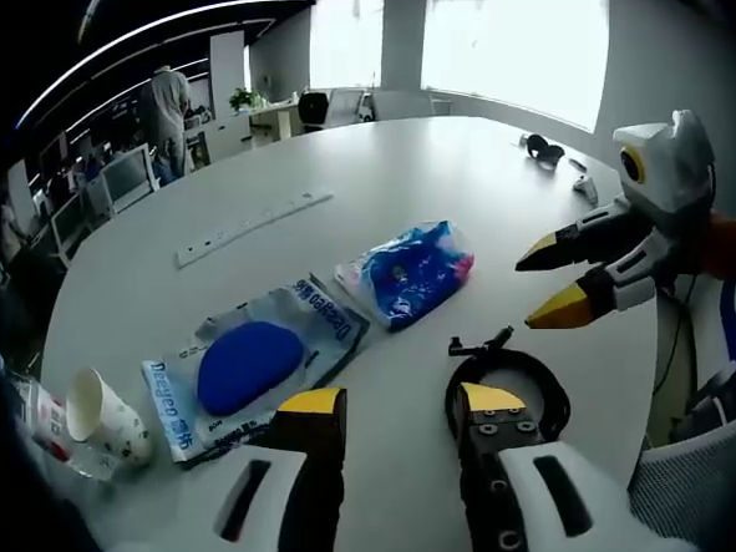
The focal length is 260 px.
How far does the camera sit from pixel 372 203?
17.05 inches

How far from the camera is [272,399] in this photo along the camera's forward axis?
0.618 ft

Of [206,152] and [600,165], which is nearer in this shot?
[600,165]

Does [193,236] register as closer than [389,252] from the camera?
No

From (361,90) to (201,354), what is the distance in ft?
8.49

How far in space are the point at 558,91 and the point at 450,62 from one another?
1069mm

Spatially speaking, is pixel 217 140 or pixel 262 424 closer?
pixel 262 424

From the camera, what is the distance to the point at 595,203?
0.48 m

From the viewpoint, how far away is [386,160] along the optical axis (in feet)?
2.00

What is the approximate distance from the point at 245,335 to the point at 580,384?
1.070 feet

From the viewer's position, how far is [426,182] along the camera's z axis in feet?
1.65

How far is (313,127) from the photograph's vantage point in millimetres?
2101

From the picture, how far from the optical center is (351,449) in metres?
0.16

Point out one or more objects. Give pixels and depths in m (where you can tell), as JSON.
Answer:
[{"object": "blue patterned packet", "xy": [407, 271], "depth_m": 0.279}, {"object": "white tabletop", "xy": [381, 196], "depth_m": 0.454}, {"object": "long white strip", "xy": [250, 224], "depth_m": 0.399}, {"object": "paper cup", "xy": [102, 414]}, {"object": "coiled black cable", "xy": [508, 381]}]

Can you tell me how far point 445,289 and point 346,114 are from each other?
7.999 ft

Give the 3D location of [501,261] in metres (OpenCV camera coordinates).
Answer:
(0.174, -0.020, 0.315)

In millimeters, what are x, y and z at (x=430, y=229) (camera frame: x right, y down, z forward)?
(73, -55, 303)

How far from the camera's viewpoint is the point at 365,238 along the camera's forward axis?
0.36m
